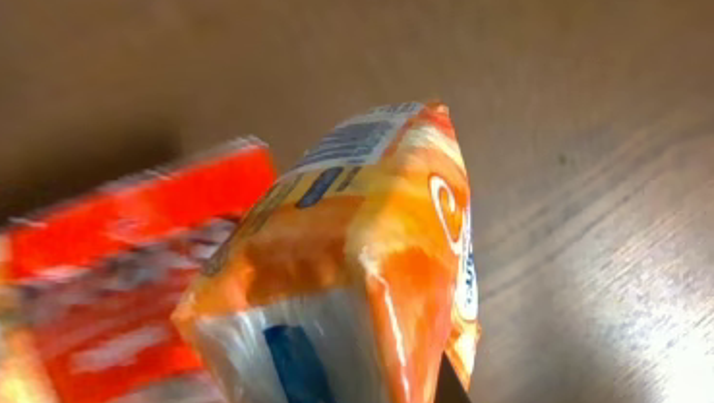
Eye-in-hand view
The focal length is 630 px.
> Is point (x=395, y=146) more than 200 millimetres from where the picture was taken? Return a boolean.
False
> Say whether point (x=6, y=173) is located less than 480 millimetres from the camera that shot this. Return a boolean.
True
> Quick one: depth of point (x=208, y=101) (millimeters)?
264 millimetres.
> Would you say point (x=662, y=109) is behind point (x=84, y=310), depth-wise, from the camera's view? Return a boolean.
True
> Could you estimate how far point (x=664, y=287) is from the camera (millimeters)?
316 millimetres.
